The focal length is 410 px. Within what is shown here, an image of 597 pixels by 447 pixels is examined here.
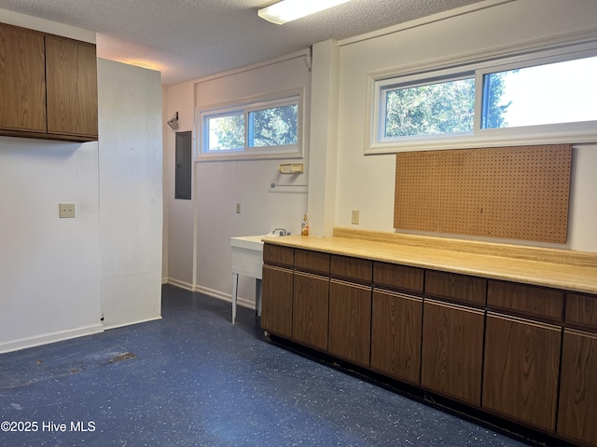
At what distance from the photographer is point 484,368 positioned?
2.23 m

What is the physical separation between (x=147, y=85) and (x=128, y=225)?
1.36m

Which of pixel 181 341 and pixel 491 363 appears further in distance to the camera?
pixel 181 341

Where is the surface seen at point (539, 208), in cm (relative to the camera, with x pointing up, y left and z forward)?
(10, -151, 255)

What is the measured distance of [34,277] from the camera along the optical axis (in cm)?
330

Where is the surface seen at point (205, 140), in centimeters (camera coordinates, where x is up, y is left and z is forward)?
(103, 115, 505)

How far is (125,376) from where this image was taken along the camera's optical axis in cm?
280

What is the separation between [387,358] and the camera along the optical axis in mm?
2648

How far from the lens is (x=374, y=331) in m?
2.71

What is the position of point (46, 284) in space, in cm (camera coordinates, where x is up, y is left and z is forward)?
(-50, 208, 337)

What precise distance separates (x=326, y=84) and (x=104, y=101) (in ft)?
6.48

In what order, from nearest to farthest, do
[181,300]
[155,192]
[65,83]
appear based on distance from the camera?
[65,83]
[155,192]
[181,300]

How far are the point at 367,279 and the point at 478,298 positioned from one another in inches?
28.7

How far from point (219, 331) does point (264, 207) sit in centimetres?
137

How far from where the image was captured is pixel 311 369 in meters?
3.01

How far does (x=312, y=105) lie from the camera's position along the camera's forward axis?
3730 millimetres

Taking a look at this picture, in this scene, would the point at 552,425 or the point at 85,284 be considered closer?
the point at 552,425

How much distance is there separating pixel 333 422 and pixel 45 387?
6.05ft

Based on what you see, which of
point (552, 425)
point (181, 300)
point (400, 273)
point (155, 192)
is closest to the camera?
point (552, 425)

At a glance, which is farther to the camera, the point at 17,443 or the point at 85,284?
the point at 85,284

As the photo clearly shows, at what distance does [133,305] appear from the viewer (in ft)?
12.9

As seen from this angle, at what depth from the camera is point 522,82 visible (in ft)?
8.84

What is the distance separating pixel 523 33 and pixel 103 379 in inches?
141
